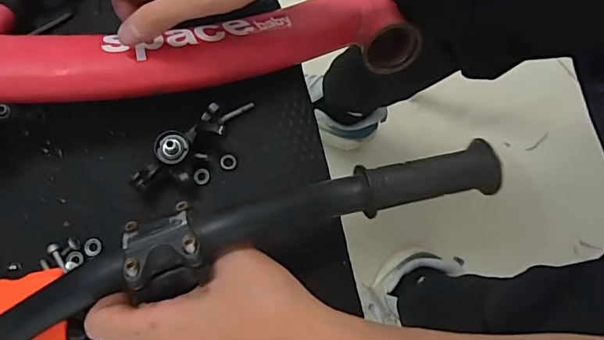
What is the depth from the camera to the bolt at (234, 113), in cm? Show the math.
Edge pixels: (218, 121), (254, 104)
Real size parallel to the image plane ~ 3.1 cm
Apparent size = sqrt((254 - 218)**2 + (121 - 104)**2) = 40 px
Focal length ~ 460 px
Depth = focal length * real size / apparent size = 460 * 3.1 / 40 = 35.6 cm
